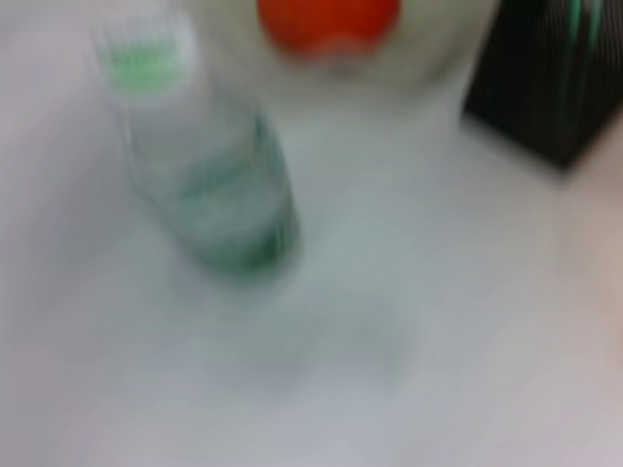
From the camera, how far is the spot at (161, 416)?
Estimated at 28.6 centimeters.
does the spot at (598, 432) sit further than 40 centimeters away from the lens
no
Please report the distance between the lens and the spot at (442, 270).
I'd say 30.0 centimeters.
I want to know how far the spot at (219, 61) is from the camera.
Depth: 34.8 centimeters.
Distance of the spot at (219, 61) relative to the spot at (442, 135)?
The distance is about 13.7 centimeters.
What's the depth to the spot at (163, 393)?
Close to 28.9 centimeters.
If I'm looking through this camera, how far away is the spot at (74, 419)?
Estimated at 28.8 centimeters.
